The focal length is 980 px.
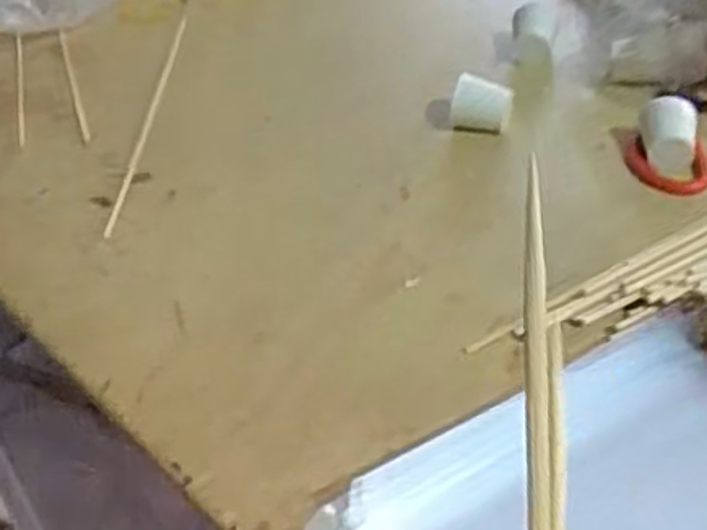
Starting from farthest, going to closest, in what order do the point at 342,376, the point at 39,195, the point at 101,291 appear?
the point at 39,195 → the point at 101,291 → the point at 342,376

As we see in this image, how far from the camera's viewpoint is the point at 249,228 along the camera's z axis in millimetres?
503

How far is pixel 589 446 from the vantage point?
36.5cm

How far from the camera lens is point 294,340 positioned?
430 millimetres

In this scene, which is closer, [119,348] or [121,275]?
[119,348]

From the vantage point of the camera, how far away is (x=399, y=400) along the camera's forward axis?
15.61 inches

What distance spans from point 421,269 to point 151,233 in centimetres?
14.2

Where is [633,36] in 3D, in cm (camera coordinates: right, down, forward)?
(16.1, -13.1, 56.3)

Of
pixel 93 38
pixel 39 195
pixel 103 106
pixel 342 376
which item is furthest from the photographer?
pixel 93 38

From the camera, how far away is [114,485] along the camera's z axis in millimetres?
1282

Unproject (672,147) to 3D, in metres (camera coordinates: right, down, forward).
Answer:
(0.159, -0.059, 0.488)

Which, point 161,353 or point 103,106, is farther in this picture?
point 103,106

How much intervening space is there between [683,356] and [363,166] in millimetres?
221

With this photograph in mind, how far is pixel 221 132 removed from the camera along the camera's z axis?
58.0cm

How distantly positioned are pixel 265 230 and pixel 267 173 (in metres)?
0.060

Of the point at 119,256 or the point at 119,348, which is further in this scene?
the point at 119,256

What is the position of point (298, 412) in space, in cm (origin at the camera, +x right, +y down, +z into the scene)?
(-2.2, 5.9, 39.7)

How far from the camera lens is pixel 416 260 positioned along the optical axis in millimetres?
460

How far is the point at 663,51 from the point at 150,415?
1.152 ft

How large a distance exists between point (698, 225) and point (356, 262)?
160 mm

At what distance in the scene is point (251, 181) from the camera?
547mm

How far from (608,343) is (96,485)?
1019mm

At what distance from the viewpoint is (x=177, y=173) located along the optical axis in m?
0.546
